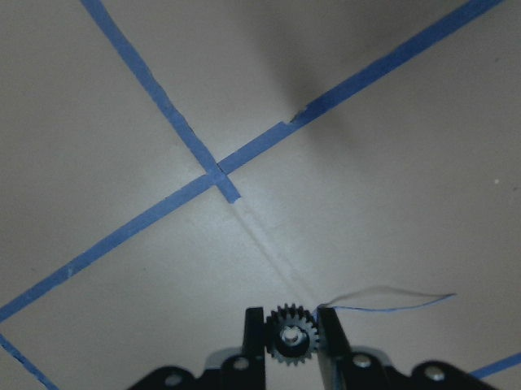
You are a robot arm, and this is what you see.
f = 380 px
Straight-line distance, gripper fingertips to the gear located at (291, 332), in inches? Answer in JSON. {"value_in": 0.4}
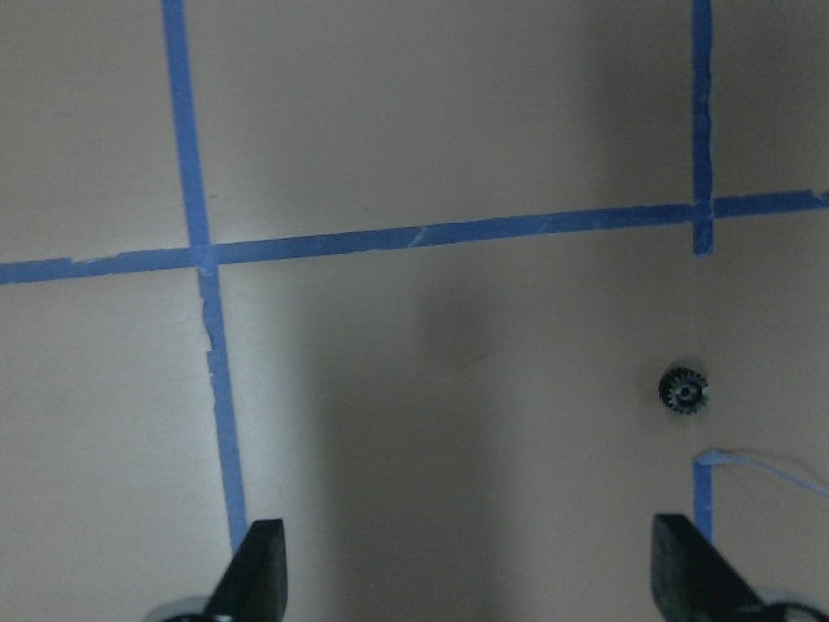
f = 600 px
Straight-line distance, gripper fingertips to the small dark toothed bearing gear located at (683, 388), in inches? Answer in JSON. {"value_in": 6.9}
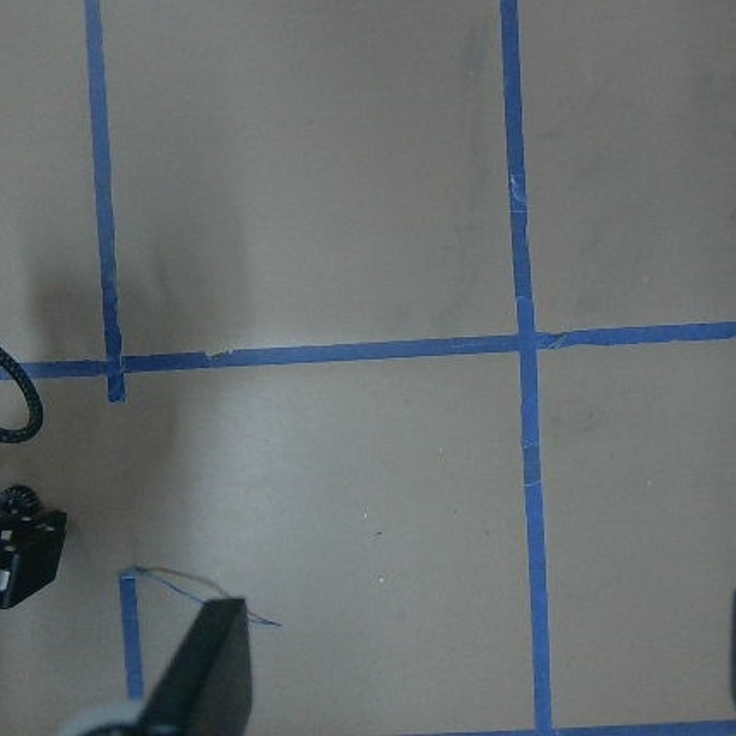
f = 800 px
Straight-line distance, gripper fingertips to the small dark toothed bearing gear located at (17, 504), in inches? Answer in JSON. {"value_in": 16.1}
